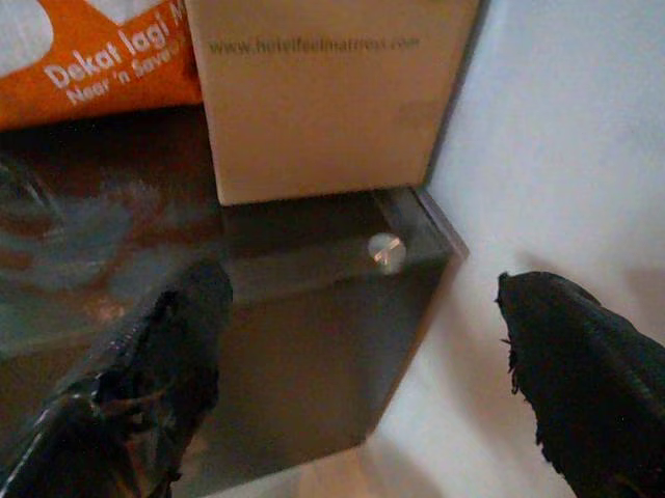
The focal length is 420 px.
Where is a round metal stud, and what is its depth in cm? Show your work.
Location: (386, 250)
Edge pixels: (369, 253), (405, 253)
Size in pixels = 405 - 369 = 36 px
True size ≈ 2.7 cm
Distance from the camera = focal length × true size / size in pixels = 420 × 2.7 / 36 = 31.5 cm
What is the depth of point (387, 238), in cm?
32.1
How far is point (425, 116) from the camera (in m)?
0.303
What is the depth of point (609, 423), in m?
0.066
